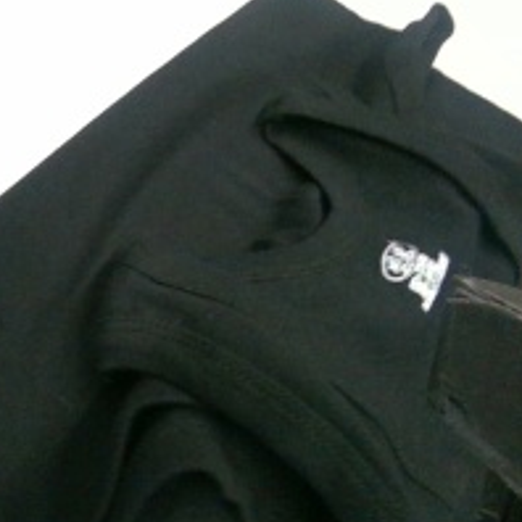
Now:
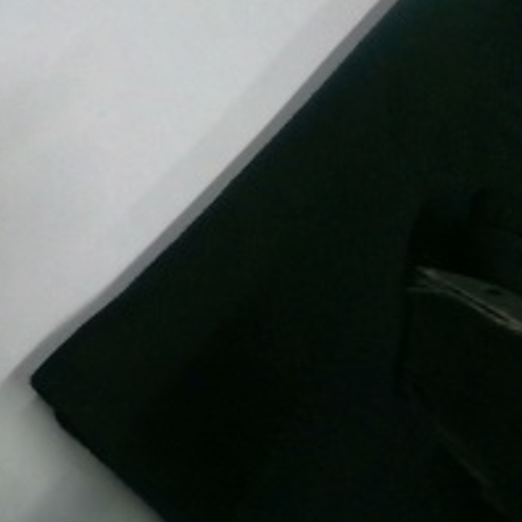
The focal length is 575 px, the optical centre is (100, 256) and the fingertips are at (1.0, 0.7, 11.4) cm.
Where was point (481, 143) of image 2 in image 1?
[188, 201]
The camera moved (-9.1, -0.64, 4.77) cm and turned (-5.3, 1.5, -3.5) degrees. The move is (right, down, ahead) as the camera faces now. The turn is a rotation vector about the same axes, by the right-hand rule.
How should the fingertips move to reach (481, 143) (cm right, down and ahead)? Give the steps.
In image 1: (188, 201)
Lens distortion: small
With the camera's turn undone = (188, 201) rotated by (5.3, -1.5, 3.5) degrees = (179, 152)
Parallax in x = 179 - 481 = -302 px
Pixels from centre = 179 - 100 = 79 px
Depth = (focal length × move right - pixels from centre × move ahead) / parallax = (575 × (-9.1) - 79 × 4.77) / (-302) = (-5232.5 - 376.83) / (-302) = -5609.33 / (-302) = 18.6 cm
Right of the camera ≈ 12.5 cm
Down from the camera ≈ -3.7 cm
From the fingertips = (right, down, depth) - fingertips = (12.5, -3.7, 18.6) - (1.0, 0.7, 11.4) = (11.5, -4.4, 7.2) cm
Would the fingertips close on that exact spot? no
